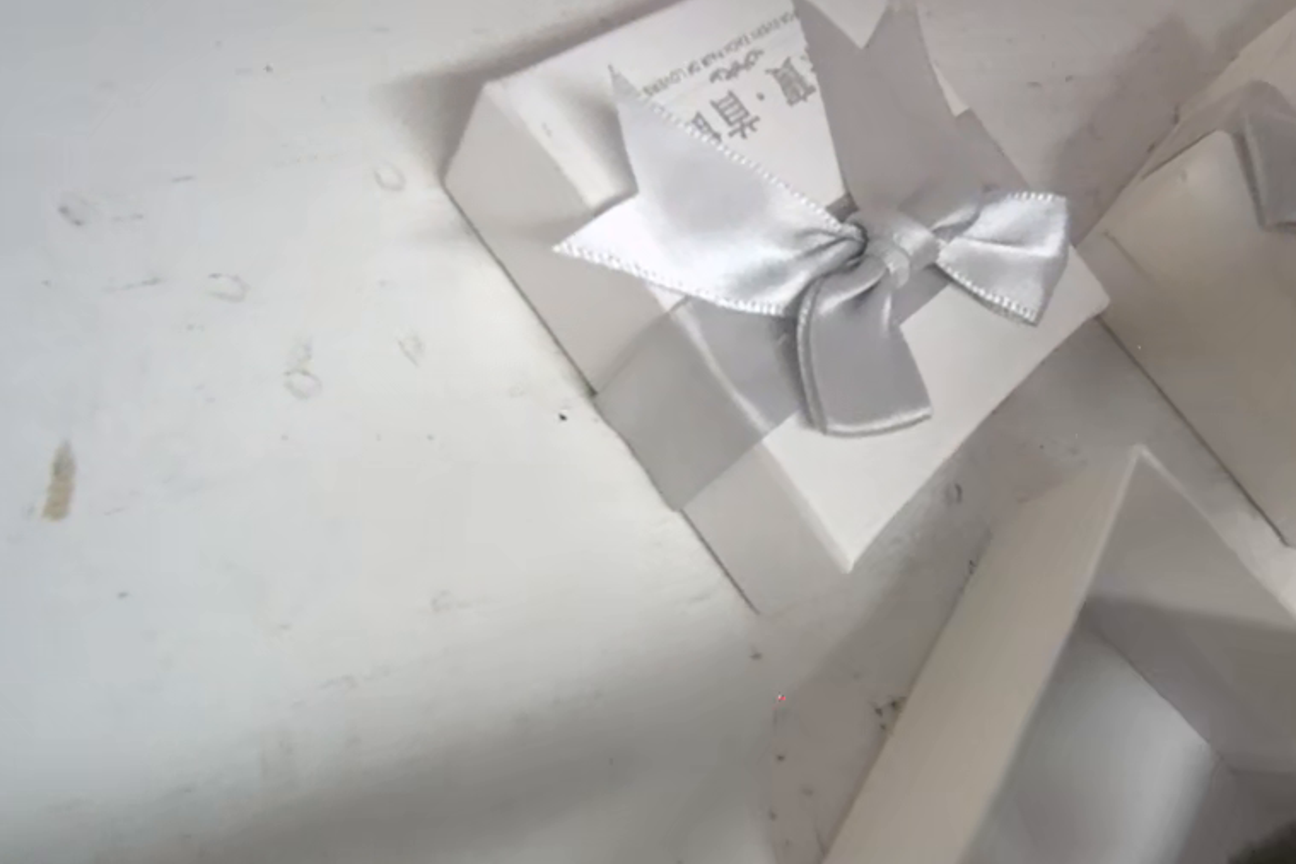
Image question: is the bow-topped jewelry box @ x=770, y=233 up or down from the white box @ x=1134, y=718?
Up.
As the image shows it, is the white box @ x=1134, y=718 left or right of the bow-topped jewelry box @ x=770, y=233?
Right.
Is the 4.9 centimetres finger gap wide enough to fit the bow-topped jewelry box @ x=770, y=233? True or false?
False.
